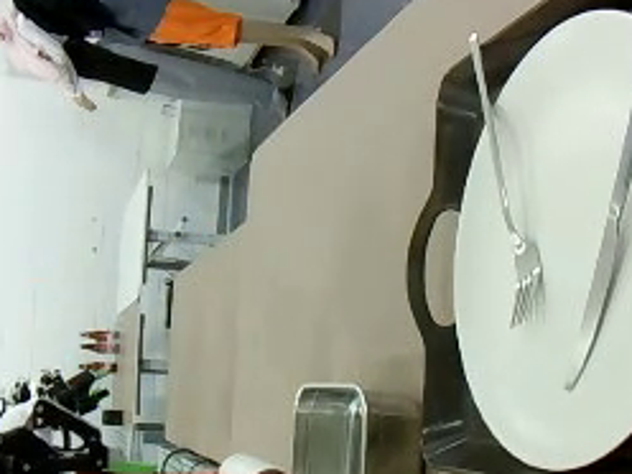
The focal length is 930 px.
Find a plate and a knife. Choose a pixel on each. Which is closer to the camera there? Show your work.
Plate: pixel (564, 105), depth: about 52.9 cm
Knife: pixel (602, 279), depth: about 48.1 cm
Depths: 48.1 < 52.9
Answer: knife
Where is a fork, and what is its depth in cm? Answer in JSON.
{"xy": [528, 263], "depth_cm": 55.7}
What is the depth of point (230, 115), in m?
5.848
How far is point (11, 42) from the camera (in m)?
4.084
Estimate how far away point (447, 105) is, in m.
0.664
